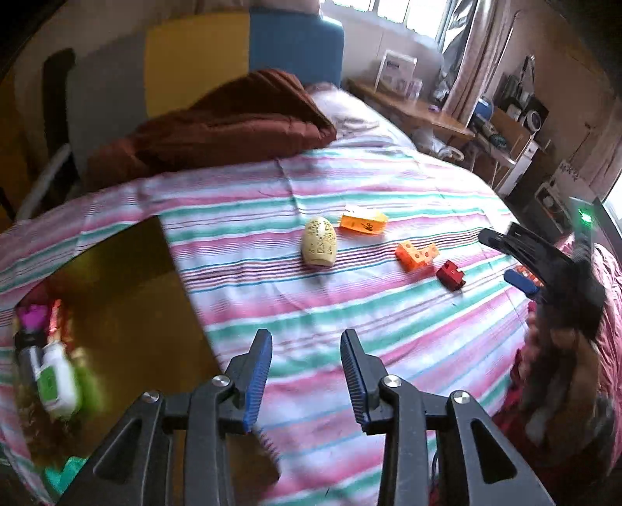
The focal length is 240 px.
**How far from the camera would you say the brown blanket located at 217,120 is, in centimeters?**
36.6 centimeters

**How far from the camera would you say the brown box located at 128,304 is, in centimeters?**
21.7 centimeters

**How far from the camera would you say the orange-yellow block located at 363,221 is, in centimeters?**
31.8 centimeters

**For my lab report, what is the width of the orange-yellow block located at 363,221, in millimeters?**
35 millimeters

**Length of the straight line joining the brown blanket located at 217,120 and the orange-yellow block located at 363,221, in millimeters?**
332 millimeters

